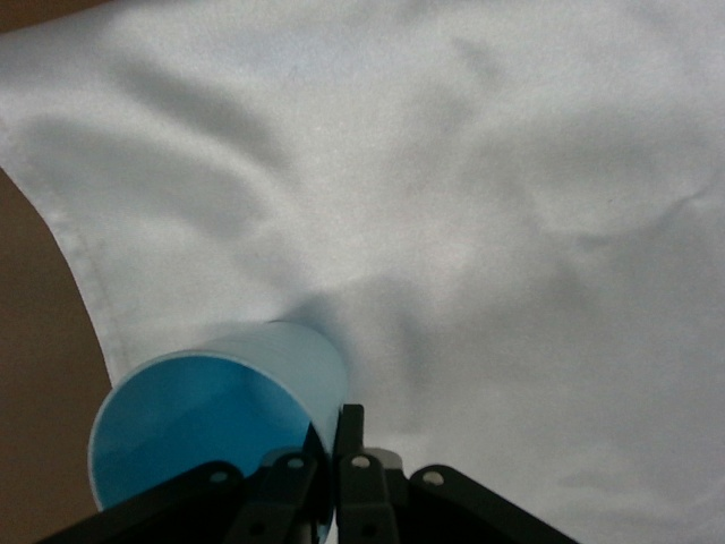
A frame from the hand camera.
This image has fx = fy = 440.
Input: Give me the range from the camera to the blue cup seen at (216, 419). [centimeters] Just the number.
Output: 18.5
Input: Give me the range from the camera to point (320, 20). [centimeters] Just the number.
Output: 17.9
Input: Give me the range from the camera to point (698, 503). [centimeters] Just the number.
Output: 21.5
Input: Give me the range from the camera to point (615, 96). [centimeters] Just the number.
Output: 18.5
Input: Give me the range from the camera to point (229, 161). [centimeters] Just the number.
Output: 18.9
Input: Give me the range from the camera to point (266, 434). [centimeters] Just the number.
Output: 20.3
